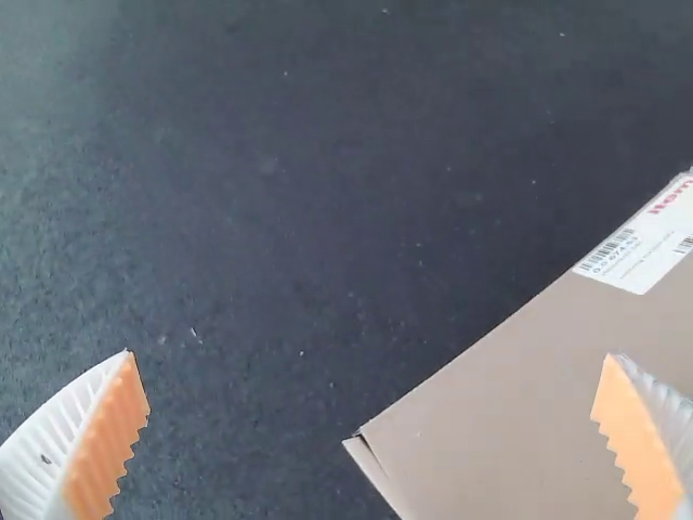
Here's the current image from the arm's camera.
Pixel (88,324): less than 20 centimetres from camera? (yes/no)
no

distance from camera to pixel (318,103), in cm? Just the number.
35.0

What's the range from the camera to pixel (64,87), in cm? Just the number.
39.2

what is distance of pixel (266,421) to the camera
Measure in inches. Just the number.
11.2

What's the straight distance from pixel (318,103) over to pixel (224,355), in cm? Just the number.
16.0

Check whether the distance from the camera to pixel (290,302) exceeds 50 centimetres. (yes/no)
no

